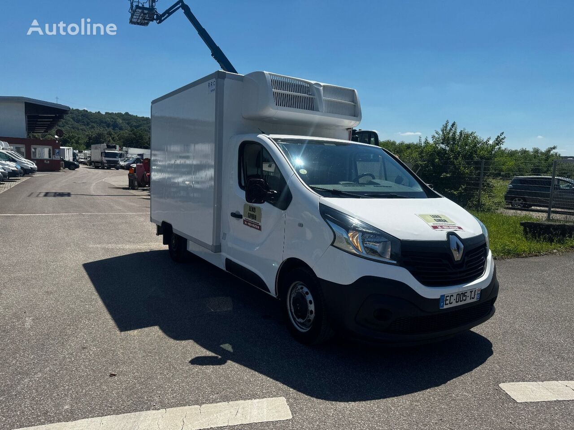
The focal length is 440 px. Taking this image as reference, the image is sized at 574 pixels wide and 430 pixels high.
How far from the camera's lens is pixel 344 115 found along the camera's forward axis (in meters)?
5.89

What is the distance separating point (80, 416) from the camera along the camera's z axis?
9.44 feet

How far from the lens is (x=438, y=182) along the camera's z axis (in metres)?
16.6

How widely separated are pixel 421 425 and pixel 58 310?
4014mm

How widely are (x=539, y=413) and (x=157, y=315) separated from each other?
3.69 m

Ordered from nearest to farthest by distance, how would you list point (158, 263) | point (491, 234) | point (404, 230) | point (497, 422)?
1. point (497, 422)
2. point (404, 230)
3. point (158, 263)
4. point (491, 234)

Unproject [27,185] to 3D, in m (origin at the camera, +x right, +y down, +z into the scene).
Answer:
(-15.22, -1.75, 25.48)

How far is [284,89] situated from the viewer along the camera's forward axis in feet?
17.0

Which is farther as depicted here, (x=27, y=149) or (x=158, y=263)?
(x=27, y=149)

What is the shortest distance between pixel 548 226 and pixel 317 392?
28.0 feet

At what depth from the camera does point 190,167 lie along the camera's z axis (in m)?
6.10

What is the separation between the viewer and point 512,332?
15.1ft

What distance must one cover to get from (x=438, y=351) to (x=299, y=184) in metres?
2.05

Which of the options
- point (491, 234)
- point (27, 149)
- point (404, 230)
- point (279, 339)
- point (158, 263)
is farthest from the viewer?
point (27, 149)

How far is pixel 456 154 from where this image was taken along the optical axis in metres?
17.3

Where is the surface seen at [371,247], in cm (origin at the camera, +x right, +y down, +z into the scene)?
(68, 26, 353)

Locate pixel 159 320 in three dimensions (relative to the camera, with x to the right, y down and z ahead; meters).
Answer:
(-1.37, 1.13, 4.69)

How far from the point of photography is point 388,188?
15.3 ft

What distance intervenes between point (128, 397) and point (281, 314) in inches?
85.0

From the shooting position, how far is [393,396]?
3264 mm

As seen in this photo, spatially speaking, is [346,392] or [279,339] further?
[279,339]

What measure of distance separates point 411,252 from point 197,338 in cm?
220

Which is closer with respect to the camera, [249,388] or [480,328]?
[249,388]
